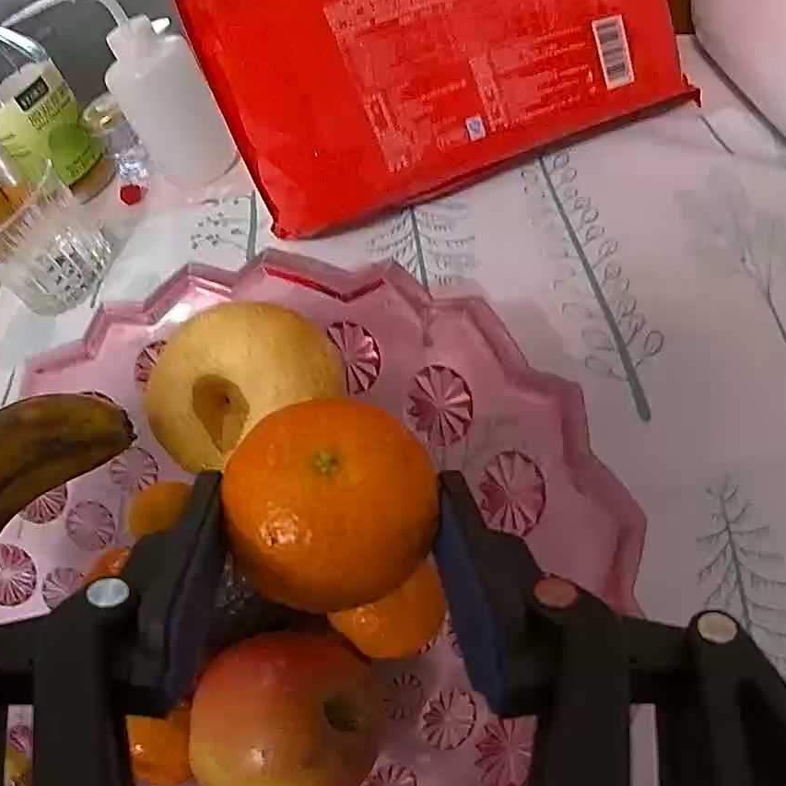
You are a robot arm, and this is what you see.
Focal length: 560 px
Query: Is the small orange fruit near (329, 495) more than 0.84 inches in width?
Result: Yes.
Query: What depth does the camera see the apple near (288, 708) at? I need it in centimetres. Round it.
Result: 13 centimetres.
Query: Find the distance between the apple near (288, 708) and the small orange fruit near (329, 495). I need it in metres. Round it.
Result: 0.08 metres.
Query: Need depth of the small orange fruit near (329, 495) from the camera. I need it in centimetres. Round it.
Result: 10 centimetres.
